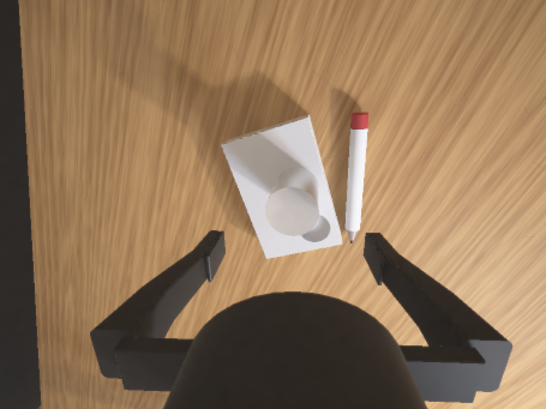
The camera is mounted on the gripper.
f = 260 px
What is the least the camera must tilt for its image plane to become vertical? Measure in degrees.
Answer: 64 deg
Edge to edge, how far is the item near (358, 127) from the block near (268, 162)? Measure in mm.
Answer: 6 mm
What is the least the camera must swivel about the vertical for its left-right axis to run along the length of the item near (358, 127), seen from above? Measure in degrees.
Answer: 87 deg
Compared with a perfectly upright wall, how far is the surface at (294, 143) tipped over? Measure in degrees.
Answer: 90 deg
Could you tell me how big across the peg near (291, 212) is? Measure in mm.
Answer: 38 mm
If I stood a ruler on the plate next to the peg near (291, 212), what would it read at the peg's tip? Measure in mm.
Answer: 48 mm
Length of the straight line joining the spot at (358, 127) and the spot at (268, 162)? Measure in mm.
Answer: 79 mm
